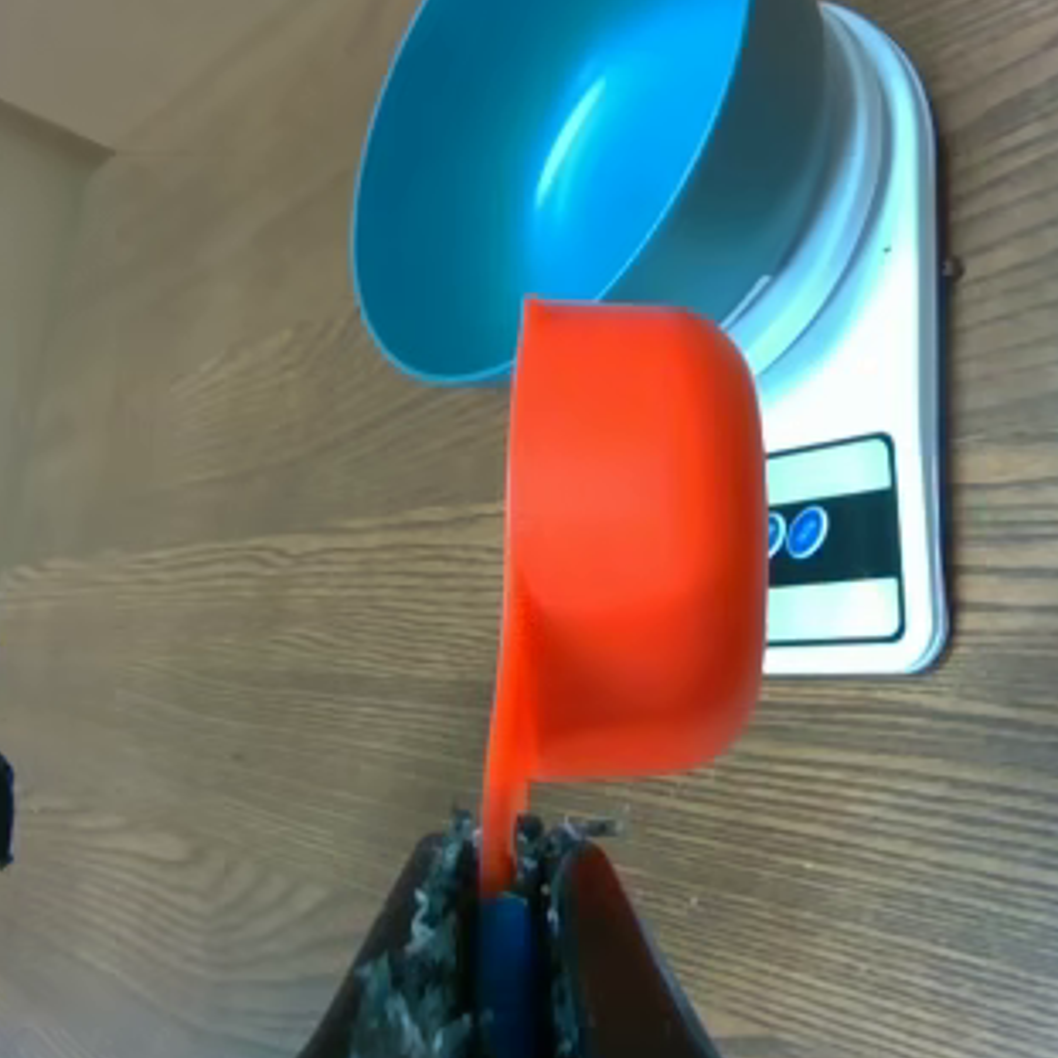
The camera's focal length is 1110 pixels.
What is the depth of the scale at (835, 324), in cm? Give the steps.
True span ~ 19.3 cm
Edge pixels: (835, 5), (835, 671)
Span in pixels = 671 - 5 = 666 px
Distance = focal length * true span / span in pixels = 1110 * 19.3 / 666 = 32.2 cm
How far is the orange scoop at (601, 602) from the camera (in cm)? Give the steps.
True span ~ 2.3 cm
Edge pixels: (504, 595), (762, 614)
Span in pixels = sqrt((762 - 504)**2 + (614 - 595)**2) = 259 px
Distance = focal length * true span / span in pixels = 1110 * 2.3 / 259 = 9.9 cm
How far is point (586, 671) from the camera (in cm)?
9.3
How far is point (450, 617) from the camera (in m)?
0.451
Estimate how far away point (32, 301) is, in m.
0.948
